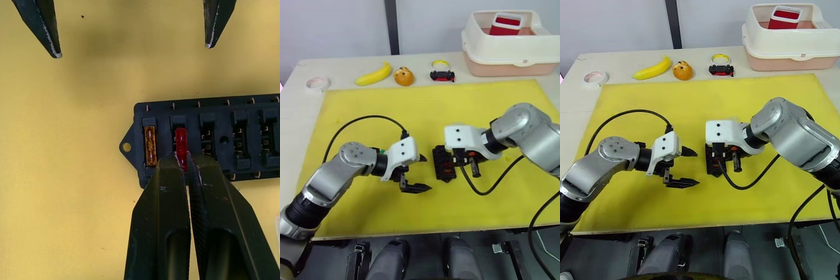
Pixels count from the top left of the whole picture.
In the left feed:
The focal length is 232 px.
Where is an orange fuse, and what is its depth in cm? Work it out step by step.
Location: (150, 145)
Endpoints: (149, 126), (152, 166)
Size in pixels = √((152 − 149)² + (166 − 126)²) = 40 px
True size ≈ 2.0 cm
Depth = focal length × true size / size in pixels = 232 × 2.0 / 40 = 11.6 cm
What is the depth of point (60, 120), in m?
0.139
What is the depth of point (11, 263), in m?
0.138
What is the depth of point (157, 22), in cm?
14.4
